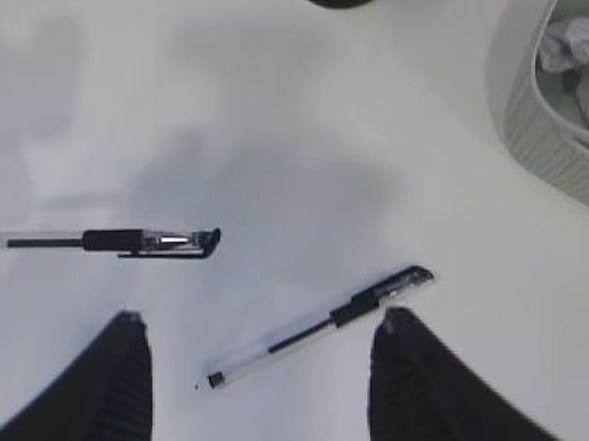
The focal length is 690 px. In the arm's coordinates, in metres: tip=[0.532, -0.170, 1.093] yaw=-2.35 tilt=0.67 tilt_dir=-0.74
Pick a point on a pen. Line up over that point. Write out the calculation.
Pen: pixel (370, 298)
Spot straight below the gripper: (263, 350)
Gap right in the picture ≈ 0.066 m
Gap up in the picture ≈ 0.030 m
Picture right, in the arm's axes = (cos(yaw), sin(yaw)) = (cos(-2.35), sin(-2.35)) = (-0.703, -0.711)
Picture up, in the arm's axes = (-sin(yaw), cos(yaw)) = (0.711, -0.703)
Move = gap right * picture right + gap up * picture up = 0.066 * (-0.703, -0.711) + 0.030 * (0.711, -0.703) = (-0.025, -0.068) m
New position = tip + move = (0.532, -0.170) + (-0.025, -0.068) = (0.507, -0.238) m
Distance to move = sqrt((-0.025)^2 + (-0.068)^2) = 0.072 m
Lined up to begin with (within 0.02 m)? 0.072 >= 0.02, so no
